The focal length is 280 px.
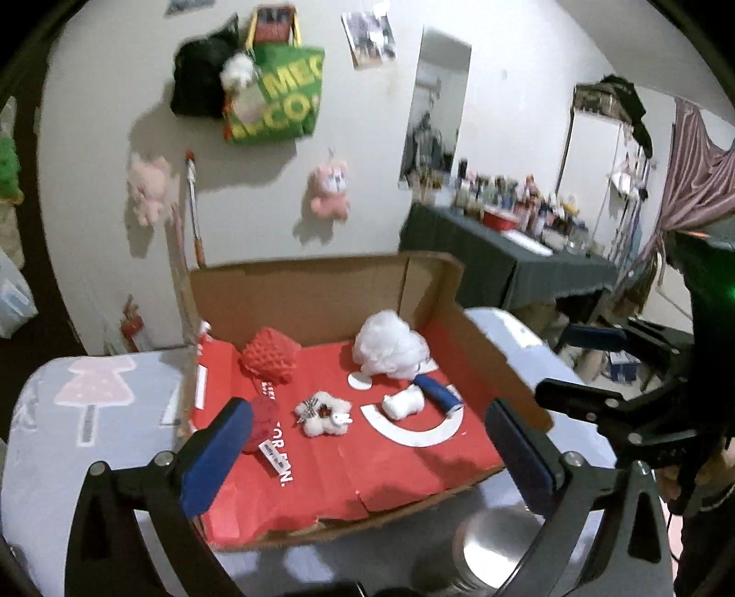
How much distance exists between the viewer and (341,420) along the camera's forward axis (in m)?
0.281

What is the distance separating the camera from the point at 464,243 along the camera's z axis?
3.252 feet

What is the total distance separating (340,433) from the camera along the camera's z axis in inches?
11.04

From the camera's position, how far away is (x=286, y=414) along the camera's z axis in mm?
299

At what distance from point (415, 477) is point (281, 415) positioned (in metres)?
0.162

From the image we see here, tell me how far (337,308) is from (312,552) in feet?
0.964

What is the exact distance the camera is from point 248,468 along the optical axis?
231mm

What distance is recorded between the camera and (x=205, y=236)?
0.992 meters

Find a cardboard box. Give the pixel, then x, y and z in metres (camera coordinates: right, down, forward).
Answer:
[322,290], at (-0.058, -0.037, 0.352)

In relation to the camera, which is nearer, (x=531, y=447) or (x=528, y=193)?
(x=531, y=447)

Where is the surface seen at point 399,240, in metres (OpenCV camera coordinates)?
(0.157, -0.393, 1.380)

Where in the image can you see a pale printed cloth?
(92, 413)

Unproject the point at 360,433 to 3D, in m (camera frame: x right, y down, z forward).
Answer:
(-0.008, 0.125, 0.292)

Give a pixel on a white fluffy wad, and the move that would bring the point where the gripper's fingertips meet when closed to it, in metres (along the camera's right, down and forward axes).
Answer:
(391, 347), offset (0.028, 0.000, 0.211)

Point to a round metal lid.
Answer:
[496,551]

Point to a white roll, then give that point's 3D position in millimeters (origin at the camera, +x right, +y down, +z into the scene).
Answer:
[404, 402], at (42, 96, 312)

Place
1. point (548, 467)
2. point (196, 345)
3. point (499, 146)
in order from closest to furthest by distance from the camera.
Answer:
point (548, 467)
point (196, 345)
point (499, 146)

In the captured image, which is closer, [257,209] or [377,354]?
[377,354]

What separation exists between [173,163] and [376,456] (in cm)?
115.4

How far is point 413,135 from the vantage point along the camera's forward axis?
106.5 cm

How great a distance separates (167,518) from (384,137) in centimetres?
129.4

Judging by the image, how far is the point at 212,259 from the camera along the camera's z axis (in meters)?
1.060

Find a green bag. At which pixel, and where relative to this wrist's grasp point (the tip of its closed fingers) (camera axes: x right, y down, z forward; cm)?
(276, 97), offset (-28.6, -72.5, 51.1)
